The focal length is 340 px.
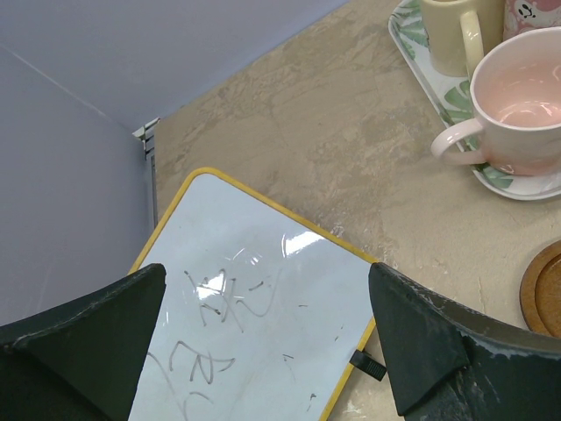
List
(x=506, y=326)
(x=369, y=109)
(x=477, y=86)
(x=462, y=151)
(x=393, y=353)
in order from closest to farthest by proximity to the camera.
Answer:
(x=506, y=326), (x=393, y=353), (x=477, y=86), (x=462, y=151), (x=369, y=109)

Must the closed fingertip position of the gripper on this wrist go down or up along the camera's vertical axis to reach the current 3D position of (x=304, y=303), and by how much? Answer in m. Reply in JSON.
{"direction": "down", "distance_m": 0.054}

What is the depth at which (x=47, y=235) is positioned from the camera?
0.408 m

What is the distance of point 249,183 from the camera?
18.15 inches

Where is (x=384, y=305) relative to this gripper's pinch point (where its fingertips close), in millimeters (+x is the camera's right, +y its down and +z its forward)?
(45, 9, -24)

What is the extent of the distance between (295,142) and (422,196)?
180mm

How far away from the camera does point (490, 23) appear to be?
0.304m

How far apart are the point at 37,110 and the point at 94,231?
7.36 inches

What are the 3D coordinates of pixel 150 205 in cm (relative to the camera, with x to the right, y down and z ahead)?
(-22.7, -1.3, 57.3)

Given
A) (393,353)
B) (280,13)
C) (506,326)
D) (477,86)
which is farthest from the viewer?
(280,13)

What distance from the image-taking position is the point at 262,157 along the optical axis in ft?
1.536

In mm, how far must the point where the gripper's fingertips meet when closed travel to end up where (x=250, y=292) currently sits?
159

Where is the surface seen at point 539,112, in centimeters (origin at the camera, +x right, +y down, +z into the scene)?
(23.9, -9.4, 31.6)

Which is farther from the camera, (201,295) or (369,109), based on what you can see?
(369,109)

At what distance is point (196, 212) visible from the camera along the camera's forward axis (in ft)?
1.001

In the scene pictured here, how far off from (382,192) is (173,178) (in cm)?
33.3

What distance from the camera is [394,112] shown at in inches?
15.67

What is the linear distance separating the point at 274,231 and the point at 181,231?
0.271ft

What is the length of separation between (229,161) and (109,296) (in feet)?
1.336

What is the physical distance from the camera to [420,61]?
40.2cm

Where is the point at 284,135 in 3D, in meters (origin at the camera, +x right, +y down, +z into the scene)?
(-0.001, -0.106, 0.464)

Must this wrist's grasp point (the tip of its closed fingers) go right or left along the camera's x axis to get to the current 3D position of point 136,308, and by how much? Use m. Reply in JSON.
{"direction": "left", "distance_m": 0.043}

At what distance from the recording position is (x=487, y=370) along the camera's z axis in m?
0.063

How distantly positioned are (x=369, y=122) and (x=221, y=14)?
287 mm

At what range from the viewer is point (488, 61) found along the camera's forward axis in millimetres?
271

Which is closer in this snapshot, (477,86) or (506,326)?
(506,326)

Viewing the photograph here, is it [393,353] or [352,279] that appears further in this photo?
[352,279]
